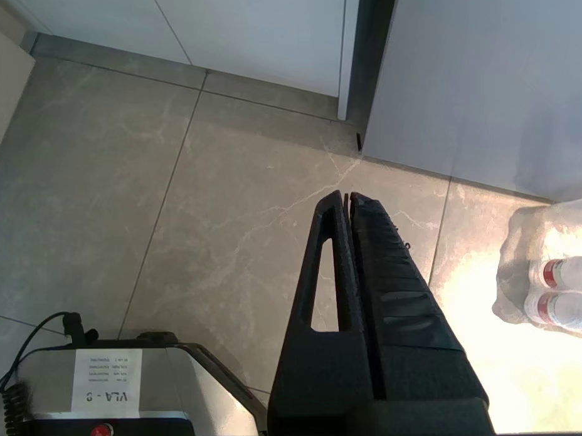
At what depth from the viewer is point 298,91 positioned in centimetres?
91.5

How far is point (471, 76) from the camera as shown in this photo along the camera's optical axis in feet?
1.665

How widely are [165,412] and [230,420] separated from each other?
95 mm

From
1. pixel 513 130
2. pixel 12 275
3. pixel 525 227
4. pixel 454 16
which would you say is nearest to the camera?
pixel 454 16

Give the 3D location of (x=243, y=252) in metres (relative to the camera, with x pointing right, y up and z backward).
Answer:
(-0.100, -0.073, -0.867)

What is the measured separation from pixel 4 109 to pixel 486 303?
1.103 m

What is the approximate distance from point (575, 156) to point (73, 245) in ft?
3.233

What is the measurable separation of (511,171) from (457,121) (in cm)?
20.1

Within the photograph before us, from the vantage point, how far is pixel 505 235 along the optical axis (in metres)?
0.814

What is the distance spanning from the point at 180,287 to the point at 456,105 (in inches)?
25.17

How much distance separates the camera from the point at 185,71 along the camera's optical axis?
94.2 centimetres

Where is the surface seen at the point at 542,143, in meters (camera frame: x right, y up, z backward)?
(0.396, 0.118, -0.605)

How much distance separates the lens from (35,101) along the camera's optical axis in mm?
957

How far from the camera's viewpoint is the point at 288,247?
0.859m

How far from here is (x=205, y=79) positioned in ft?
3.063

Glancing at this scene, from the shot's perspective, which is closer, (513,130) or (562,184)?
(513,130)

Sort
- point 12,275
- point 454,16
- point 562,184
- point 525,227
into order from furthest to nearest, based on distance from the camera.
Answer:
point 12,275 > point 525,227 > point 562,184 > point 454,16

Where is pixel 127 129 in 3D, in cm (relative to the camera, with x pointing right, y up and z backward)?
(-36.8, 19.9, -93.1)

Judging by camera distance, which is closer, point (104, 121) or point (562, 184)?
point (562, 184)

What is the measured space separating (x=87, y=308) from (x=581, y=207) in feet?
3.302

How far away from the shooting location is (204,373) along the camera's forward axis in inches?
23.66

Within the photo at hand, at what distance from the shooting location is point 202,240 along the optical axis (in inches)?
34.57

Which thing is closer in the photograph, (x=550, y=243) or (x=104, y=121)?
(x=550, y=243)
